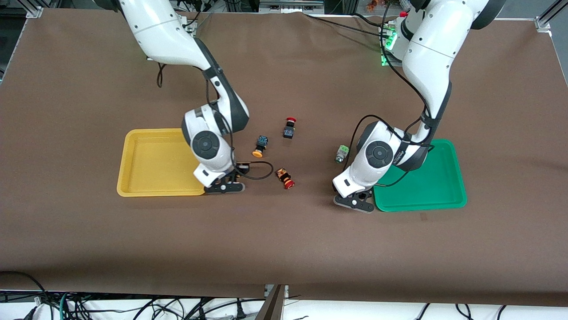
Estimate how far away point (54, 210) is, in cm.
104.6
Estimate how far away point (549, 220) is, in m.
1.04
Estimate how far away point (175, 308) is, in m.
0.95
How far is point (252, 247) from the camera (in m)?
1.00
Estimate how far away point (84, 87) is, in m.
1.21
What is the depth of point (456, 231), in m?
1.02
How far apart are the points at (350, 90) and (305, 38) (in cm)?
31.1
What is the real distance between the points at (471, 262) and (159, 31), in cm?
117.1
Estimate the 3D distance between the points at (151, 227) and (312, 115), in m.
0.73
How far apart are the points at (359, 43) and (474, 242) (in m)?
0.91
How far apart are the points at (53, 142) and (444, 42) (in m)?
1.36
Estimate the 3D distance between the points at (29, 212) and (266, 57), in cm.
107.2
